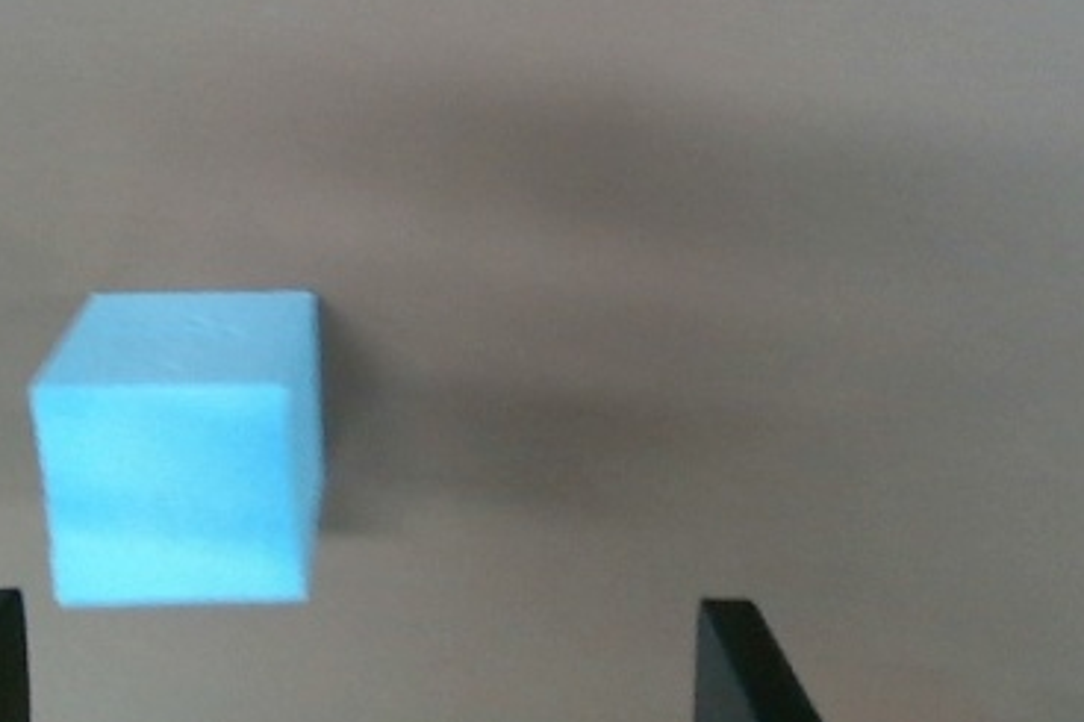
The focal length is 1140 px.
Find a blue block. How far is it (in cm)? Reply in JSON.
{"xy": [178, 452], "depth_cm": 26.9}
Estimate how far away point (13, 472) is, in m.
0.332
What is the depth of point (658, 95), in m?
0.306
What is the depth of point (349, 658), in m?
0.355
